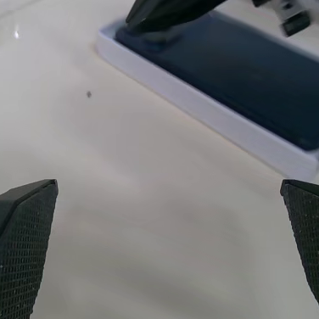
### In the actual world, the spot at [159, 100] is how far from the white box located at [207, 108] (cm)?
3.2

### The spot at [169, 122] and the spot at [265, 161]: distance (cm)?
5.9

### The spot at [265, 161] and the spot at [120, 87]: which of them is farther from the lens?
spot at [120, 87]

### How far apart are the spot at [120, 87] and the spot at [148, 10] in real space, point to point (cm)?
5.2

### Range to the white box located at [207, 108] (cm)?
20.0

### Which is farther away in this picture, the spot at [159, 100] or the spot at [289, 147]?
spot at [159, 100]

### What's the z-distance of the spot at [188, 133] from the camera (cm)?
19.6

### Give an estimate of the distance between the spot at [188, 133] and the spot at [289, 147]. I need it in cm.
5.5

